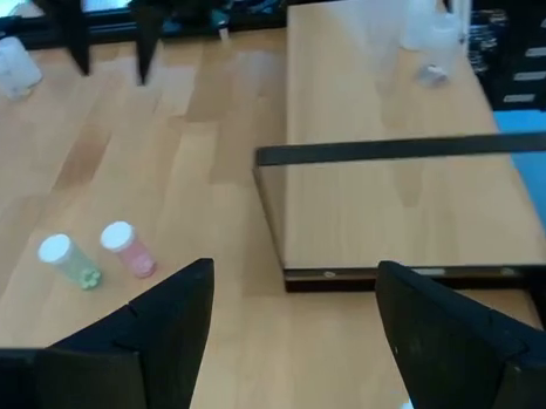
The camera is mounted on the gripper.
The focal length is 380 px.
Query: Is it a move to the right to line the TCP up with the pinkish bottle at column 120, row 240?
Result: no
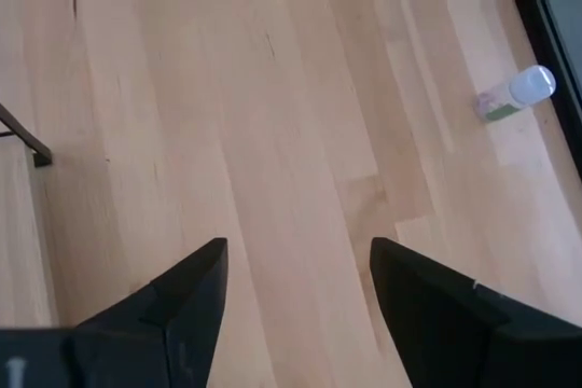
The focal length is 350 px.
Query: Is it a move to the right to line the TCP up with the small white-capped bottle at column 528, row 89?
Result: yes
